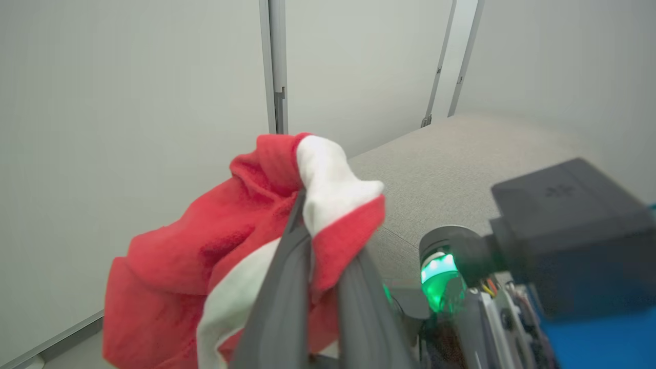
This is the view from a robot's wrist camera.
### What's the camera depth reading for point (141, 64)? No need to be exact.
~46 cm

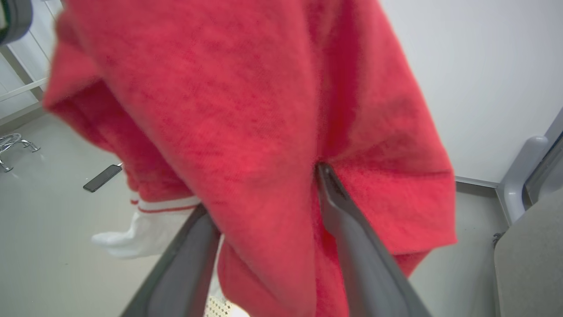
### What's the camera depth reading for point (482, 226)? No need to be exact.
~56 cm

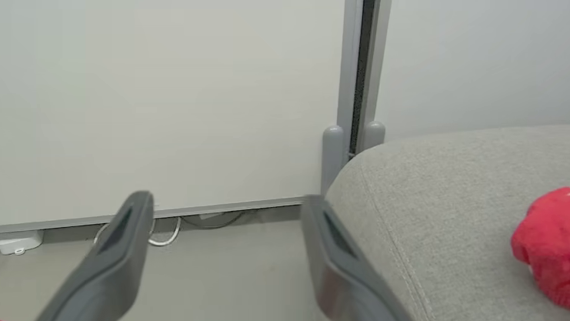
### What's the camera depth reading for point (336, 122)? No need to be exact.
~74 cm

